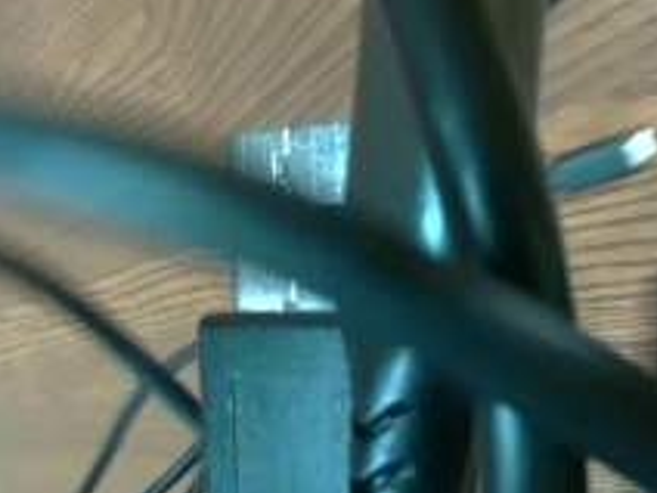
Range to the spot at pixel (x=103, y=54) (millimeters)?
569

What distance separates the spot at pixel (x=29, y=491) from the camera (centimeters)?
84.9

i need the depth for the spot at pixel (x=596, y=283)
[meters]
0.311

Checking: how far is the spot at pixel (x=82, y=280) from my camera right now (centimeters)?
65.8

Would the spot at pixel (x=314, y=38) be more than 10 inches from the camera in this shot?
Yes

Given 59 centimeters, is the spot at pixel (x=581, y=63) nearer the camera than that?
Yes

